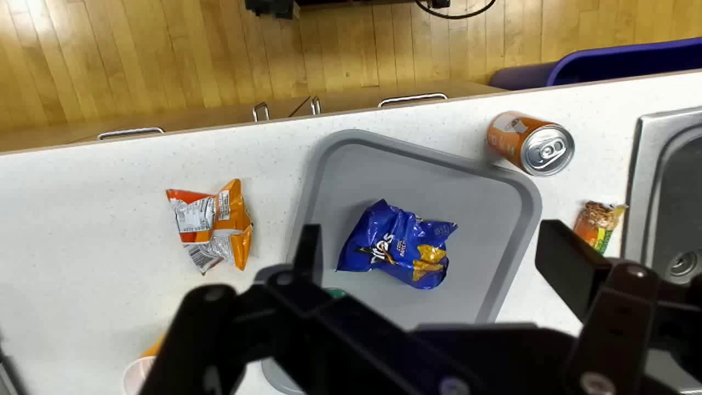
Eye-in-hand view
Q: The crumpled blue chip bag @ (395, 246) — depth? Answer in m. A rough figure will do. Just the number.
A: 0.50
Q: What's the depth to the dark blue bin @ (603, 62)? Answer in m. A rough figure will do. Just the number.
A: 1.00
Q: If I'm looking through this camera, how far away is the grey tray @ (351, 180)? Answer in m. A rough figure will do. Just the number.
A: 0.52
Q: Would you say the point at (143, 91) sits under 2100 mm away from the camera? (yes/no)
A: Yes
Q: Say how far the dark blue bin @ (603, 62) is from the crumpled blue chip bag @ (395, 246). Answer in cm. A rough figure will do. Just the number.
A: 85
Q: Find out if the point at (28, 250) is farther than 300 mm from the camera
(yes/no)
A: Yes
